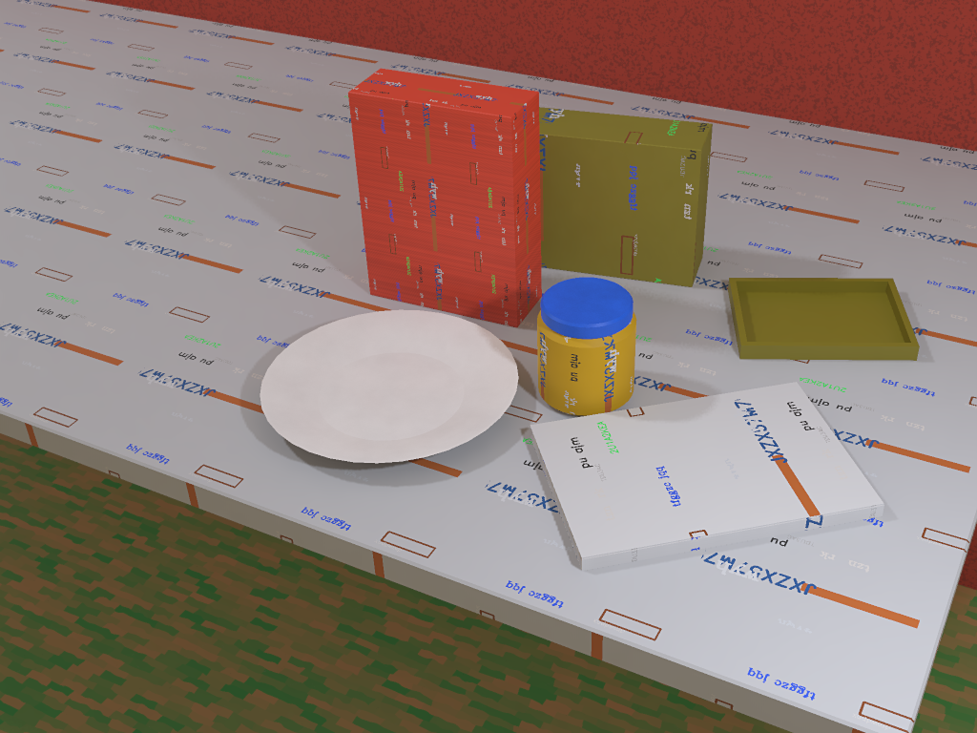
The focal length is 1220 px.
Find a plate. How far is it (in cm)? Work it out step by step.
Position in the image: (388, 386)
Edge pixels: (261, 386), (516, 386)
Span in the image = 516 − 261 = 255 px
Actual span ≈ 22.6 cm
Distance from the camera = focal length × actual span ÷ span in the image = 1220 × 22.6 ÷ 255 = 108.1 cm
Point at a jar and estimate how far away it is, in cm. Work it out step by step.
Position in the image: (586, 346)
Edge pixels: (586, 277), (586, 415)
Span in the image = 415 − 277 = 138 px
Actual span ≈ 12.0 cm
Distance from the camera = focal length × actual span ÷ span in the image = 1220 × 12.0 ÷ 138 = 106.1 cm
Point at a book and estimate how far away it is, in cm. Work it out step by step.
Position in the image: (698, 474)
Edge pixels: (554, 498), (841, 446)
Span in the image = √((841 − 554)² + (498 − 446)²) = 292 px
Actual span ≈ 24.2 cm
Distance from the camera = focal length × actual span ÷ span in the image = 1220 × 24.2 ÷ 292 = 101.1 cm
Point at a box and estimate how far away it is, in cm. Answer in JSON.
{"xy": [623, 195], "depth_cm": 118.5}
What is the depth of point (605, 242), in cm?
122.2
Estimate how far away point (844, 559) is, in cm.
90.4
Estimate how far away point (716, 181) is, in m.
1.405
